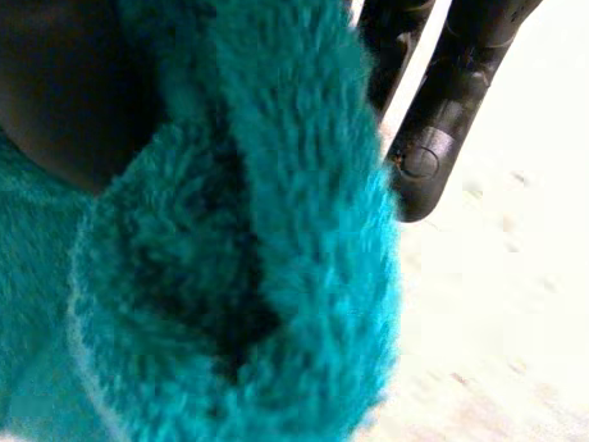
Prompt: How much distance separates the camera from the surface at (584,345)? Use m. Tell me briefly.
Response: 0.530 m, roughly.

Prompt: Give me the range from the camera to the surface at (543,346). Use m. Tell me briefly.
Response: Close to 0.524 m.

Prompt: Give me the depth of the surface at (448,392). Use m. Tell me briefly.
Response: Approximately 0.502 m.

Prompt: How far is the surface at (584,345) from the surface at (448,392)? Use m. Tell me briefly.
Response: About 0.151 m apart.

Prompt: I want to know how far the surface at (520,356) is from the camera. Use m. Tell me briefly.
Response: Close to 0.519 m.

Prompt: dist the surface at (496,318) to the surface at (521,349)? Use m. Tell me briefly.
Response: Just about 0.038 m.

